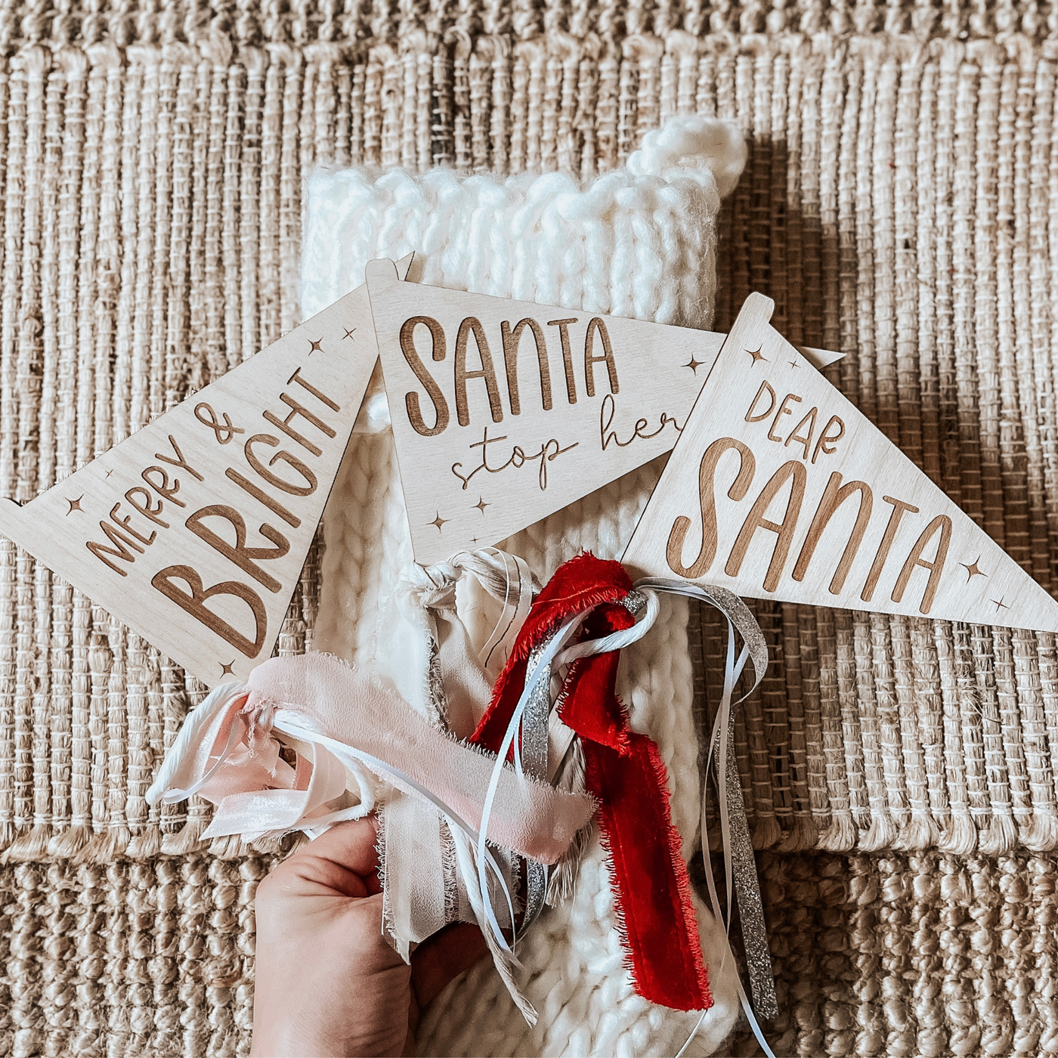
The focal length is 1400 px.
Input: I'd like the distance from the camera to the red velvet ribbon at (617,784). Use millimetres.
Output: 553 millimetres.
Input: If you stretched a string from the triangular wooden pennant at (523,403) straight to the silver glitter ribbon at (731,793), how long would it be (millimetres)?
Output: 182 millimetres.
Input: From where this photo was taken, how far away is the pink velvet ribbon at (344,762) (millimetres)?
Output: 544 millimetres.
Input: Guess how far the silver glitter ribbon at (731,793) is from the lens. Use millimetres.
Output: 579 millimetres.
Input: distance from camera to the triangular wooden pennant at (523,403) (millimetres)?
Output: 575 millimetres.
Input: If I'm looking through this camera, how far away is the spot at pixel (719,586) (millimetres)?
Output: 570 millimetres.
